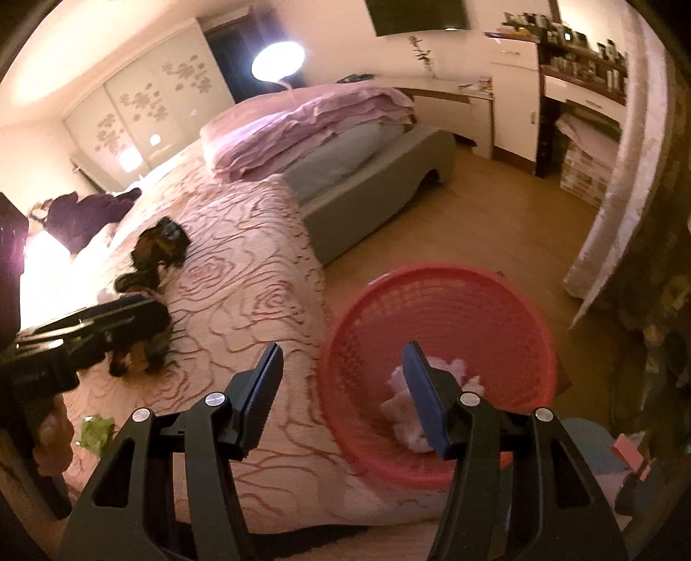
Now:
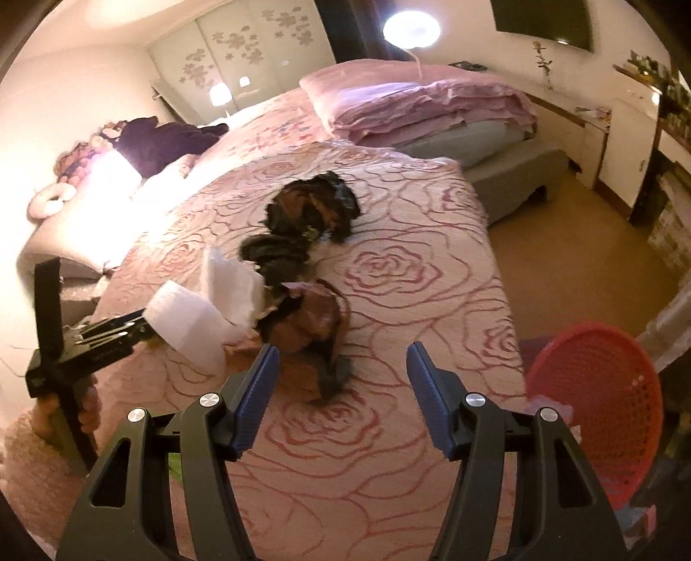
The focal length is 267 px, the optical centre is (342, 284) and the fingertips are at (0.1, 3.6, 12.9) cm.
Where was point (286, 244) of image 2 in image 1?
[138, 275]
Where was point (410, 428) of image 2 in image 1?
[205, 378]
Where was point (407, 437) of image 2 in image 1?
[203, 386]
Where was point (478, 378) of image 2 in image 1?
[246, 333]
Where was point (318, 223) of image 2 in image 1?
[163, 256]
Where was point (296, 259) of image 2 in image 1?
[146, 284]
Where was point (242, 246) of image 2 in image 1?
[115, 283]
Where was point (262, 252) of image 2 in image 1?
[123, 283]
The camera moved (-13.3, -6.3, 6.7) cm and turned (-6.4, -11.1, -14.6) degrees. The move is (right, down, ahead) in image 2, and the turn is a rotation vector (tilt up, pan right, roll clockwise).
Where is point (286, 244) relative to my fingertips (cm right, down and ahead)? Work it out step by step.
Match in image 1: (138, 275)
Lens distortion: too large to triangulate
Depth ≈ 22.5 cm
Right of the camera ≈ -4.9 cm
Down from the camera ≈ -3.4 cm
Offset = (right, down, depth) − fingertips = (-4.9, -3.4, 22.5) − (0.1, 3.6, 12.9) = (-5.0, -7.0, 9.6) cm
Is that point where the fingertips would close? no
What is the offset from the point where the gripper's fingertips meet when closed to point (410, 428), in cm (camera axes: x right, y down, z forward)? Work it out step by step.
Match in image 1: (205, 378)
Lens distortion: too large to triangulate
Depth ≈ 14.9 cm
Right of the camera ≈ 4.4 cm
Down from the camera ≈ 9.2 cm
Offset = (right, down, depth) − fingertips = (4.4, 9.2, 14.9) − (0.1, 3.6, 12.9) = (4.3, 5.6, 2.0) cm
Is that point where the fingertips would close? no
